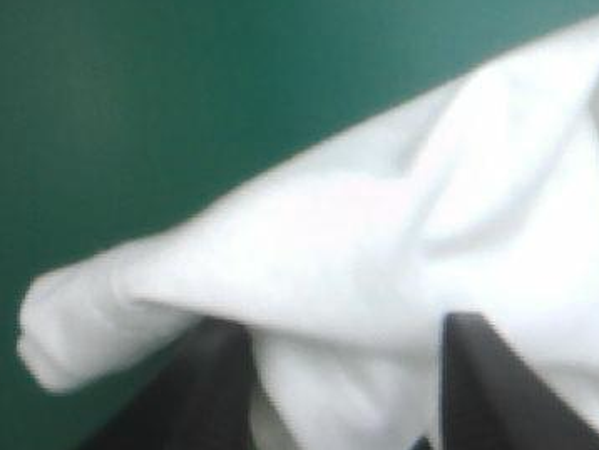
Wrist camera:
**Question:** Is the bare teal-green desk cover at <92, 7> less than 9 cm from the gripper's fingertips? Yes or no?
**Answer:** No.

